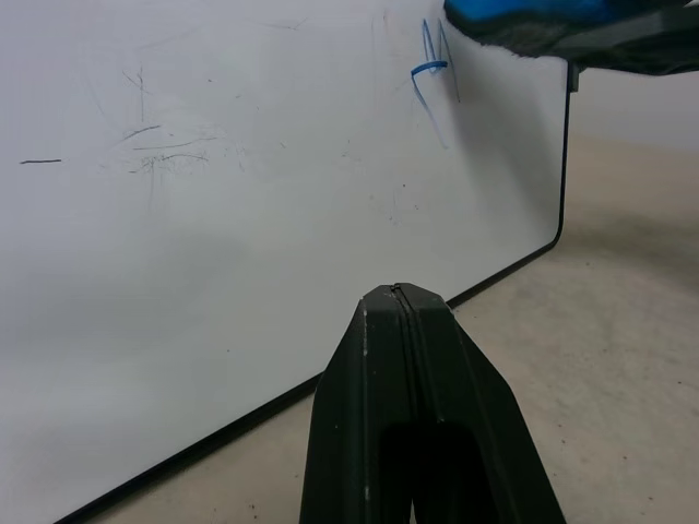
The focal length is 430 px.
Next, the distance between the drawings at (434, 60) and the surface at (612, 394). Tell me briefly.

Estimated: 15.3 centimetres.

Does the drawings at (434, 60) appear closer to the camera than the surface at (66, 224) in this picture?

No

Give me the range from the camera to the surface at (559, 168). Tell me briefly.

Around 27.1 centimetres.

From this vantage point, how far off is the surface at (311, 38)? Tell me briefly.

Roughly 13.5 centimetres.

Depth-wise, which is further back, the surface at (696, 314) or the surface at (612, 394)? Answer in a sentence.

I'd go with the surface at (696, 314).

